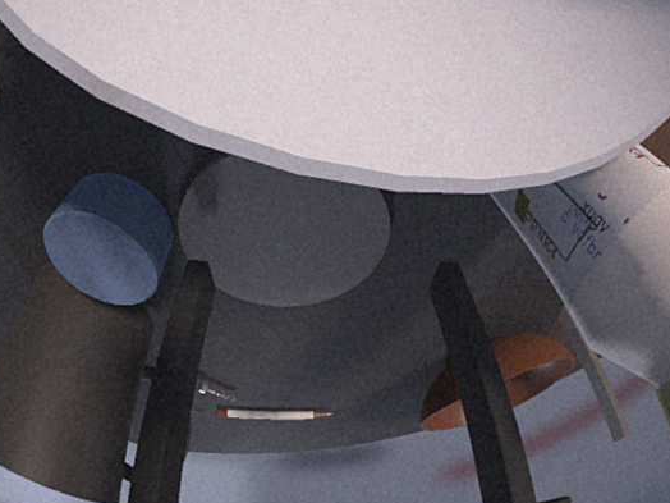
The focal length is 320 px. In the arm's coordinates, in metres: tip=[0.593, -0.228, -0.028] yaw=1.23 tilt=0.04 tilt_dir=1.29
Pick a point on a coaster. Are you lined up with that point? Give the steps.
Coaster: pixel (281, 232)
Spot straight below the gripper: (322, 249)
Offset right in the picture ≈ -0.017 m
Offset up in the picture ≈ 0.009 m
Picture right, in the arm's axes = (cos(yaw), sin(yaw)) = (cos(1.23), sin(1.23)) = (0.334, 0.942)
Picture up, in the arm's axes = (-sin(yaw), cos(yaw)) = (-0.942, 0.334)
Move = offset right · picture right + offset up · picture up = -0.017 · (0.334, 0.942) + 0.009 · (-0.942, 0.334) = (-0.014, -0.013) m
Target = tip + move = (0.593, -0.228) + (-0.014, -0.013) = (0.579, -0.241) m
Distance to move = √((-0.014)² + (-0.013)²) = 0.019 m
Lined up (within 0.02 m)? 0.019 < 0.02, so yes
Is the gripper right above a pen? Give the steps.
Pen: pixel (269, 414)
Spot straight below the gripper: (322, 249)
Offset right in the picture ≈ -0.040 m
Offset up in the picture ≈ -0.233 m
Picture right, in the arm's axes = (cos(yaw), sin(yaw)) = (cos(1.23), sin(1.23)) = (0.334, 0.942)
Picture up, in the arm's axes = (-sin(yaw), cos(yaw)) = (-0.942, 0.334)
Move = offset right · picture right + offset up · picture up = -0.040 · (0.334, 0.942) + (-0.233) · (-0.942, 0.334) = (0.206, -0.116) m
Target = tip + move = (0.593, -0.228) + (0.206, -0.116) = (0.799, -0.344) m
Distance to move = √(0.206² + (-0.116)²) = 0.236 m
Lined up (within 0.02 m)? 0.236 ≥ 0.02, so no
